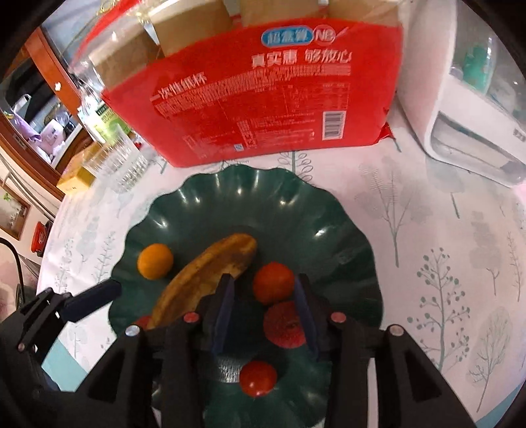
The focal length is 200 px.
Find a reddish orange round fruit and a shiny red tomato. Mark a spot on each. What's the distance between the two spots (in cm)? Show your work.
Reddish orange round fruit: at (274, 282), depth ≈ 13.0 cm
Shiny red tomato: at (258, 378), depth ≈ 10.4 cm
Gap in the image plane ≈ 6.2 cm
Depth gap = 13.0 − 10.4 = 2.6 cm
Distance = √(gap in the image plane² + depth gap²) = √(6.2² + 2.6²) = 6.7 cm
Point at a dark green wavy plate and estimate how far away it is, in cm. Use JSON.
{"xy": [329, 210], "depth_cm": 14.8}
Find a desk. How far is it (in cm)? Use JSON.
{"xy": [427, 230], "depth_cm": 14.3}
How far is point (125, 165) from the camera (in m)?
0.240
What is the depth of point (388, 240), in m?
0.150
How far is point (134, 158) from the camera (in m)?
0.246
